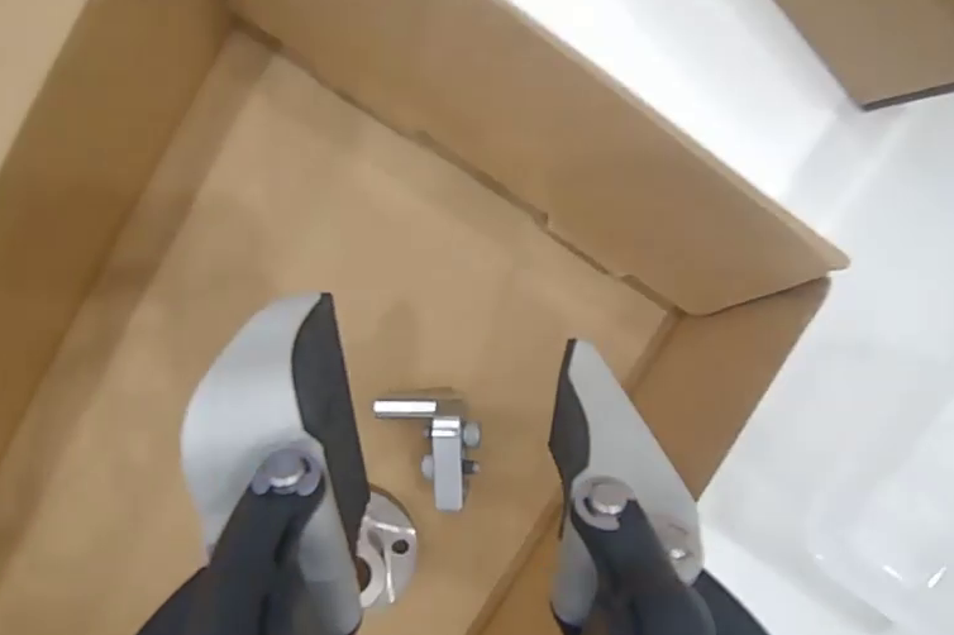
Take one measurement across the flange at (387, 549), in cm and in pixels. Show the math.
Actual size ≈ 4.7 cm
Endpoints: (387, 493), (387, 605)
Apparent size = 605 - 493 = 112 px
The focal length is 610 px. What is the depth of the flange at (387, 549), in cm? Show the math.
Depth = focal length · actual size / apparent size = 610 · 4.7 / 112 = 25.6 cm
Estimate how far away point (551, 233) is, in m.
0.24
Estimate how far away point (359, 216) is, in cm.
22.4
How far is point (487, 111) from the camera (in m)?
0.20
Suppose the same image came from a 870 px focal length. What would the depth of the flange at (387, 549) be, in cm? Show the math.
Depth = focal length · actual size / apparent size = 870 · 4.7 / 112 = 36.5 cm
